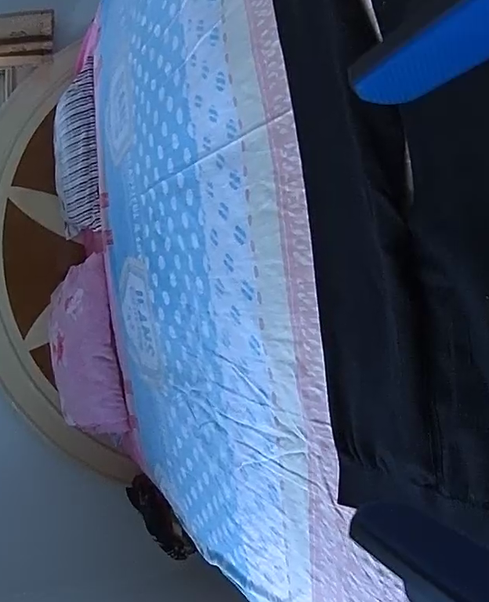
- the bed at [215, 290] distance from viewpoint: 73.9 cm
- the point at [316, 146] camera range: 45.0 cm
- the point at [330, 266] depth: 46.3 cm
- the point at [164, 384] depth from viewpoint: 109.3 cm
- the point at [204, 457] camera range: 90.8 cm
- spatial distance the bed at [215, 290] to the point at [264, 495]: 32.2 cm
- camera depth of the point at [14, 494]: 180.8 cm
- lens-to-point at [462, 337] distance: 32.3 cm
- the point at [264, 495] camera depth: 67.3 cm
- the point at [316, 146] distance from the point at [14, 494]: 200.0 cm
